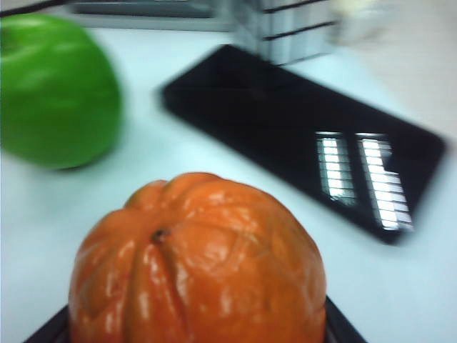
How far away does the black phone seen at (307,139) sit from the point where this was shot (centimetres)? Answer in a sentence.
The range from the camera to the black phone seen at (307,139) is 18.5 centimetres.
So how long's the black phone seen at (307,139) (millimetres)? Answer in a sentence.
Tip to tip, the black phone seen at (307,139) measures about 165 millimetres.
